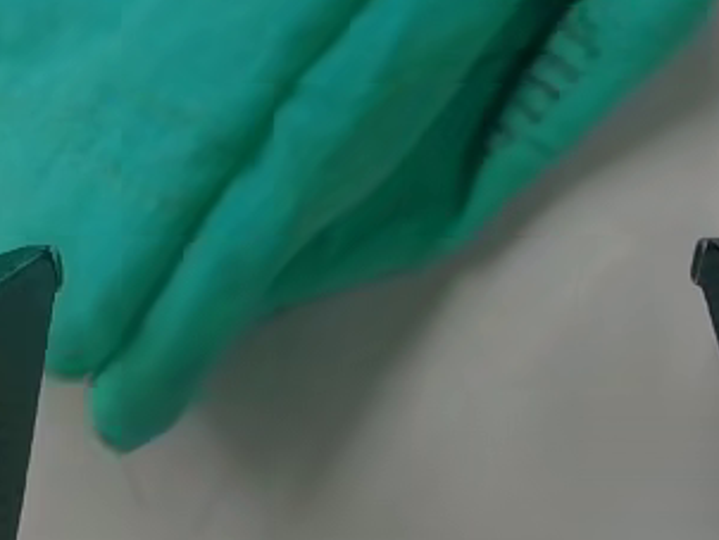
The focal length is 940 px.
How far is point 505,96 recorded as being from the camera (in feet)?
0.396

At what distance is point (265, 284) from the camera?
115mm

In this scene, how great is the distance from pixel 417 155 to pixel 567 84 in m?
0.022

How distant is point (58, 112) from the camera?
12.9cm

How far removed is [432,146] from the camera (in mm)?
125

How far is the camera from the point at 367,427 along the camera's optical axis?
0.451 feet

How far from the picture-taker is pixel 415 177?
12.7 centimetres

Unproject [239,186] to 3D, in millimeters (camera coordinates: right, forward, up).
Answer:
(-14, 110, 10)

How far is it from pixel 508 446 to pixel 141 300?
0.168 feet

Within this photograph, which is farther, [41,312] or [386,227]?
[386,227]

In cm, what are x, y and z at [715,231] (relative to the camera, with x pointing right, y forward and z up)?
(4.2, 11.4, 0.5)

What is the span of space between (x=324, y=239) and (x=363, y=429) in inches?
1.12

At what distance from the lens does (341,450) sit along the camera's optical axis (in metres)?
0.139

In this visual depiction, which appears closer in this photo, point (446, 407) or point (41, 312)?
point (41, 312)

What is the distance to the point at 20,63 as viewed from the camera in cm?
13.6

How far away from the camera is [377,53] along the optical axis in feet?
0.340

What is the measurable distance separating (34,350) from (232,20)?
1.79 inches

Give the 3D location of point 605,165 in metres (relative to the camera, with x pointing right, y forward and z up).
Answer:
(0.031, 0.119, 0.013)

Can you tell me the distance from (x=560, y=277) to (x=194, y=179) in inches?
1.90
